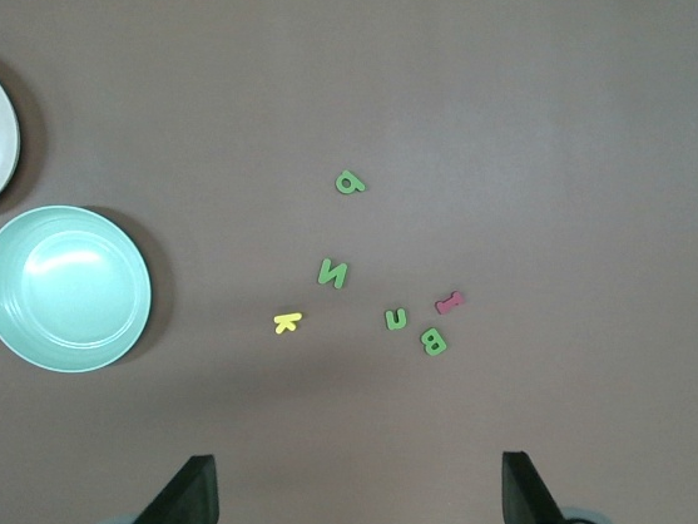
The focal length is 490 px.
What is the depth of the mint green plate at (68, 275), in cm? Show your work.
Actual size ≈ 19.6 cm
Edge pixels: (70, 207), (70, 371)
Apparent size = 371 - 207 = 164 px
Distance from the camera = focal length · actual size / apparent size = 490 · 19.6 / 164 = 58.6 cm
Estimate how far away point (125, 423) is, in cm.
61.1
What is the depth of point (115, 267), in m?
0.579
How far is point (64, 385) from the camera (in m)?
0.604
